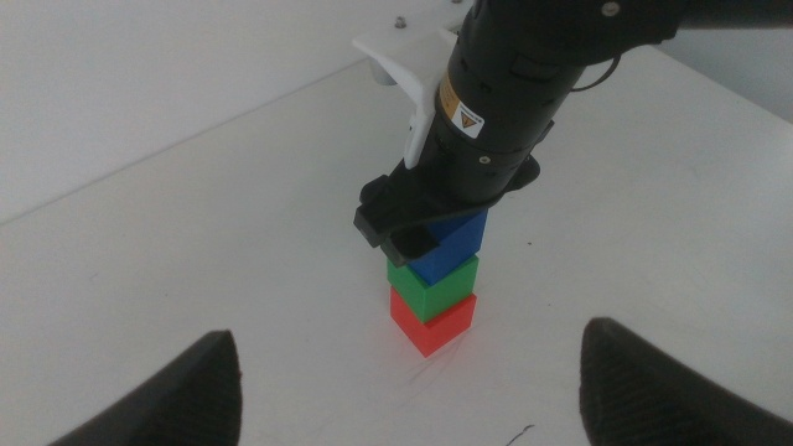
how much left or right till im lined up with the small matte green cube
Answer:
1.9 centimeters right.
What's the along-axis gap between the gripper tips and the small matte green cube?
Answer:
Approximately 25.8 centimeters.
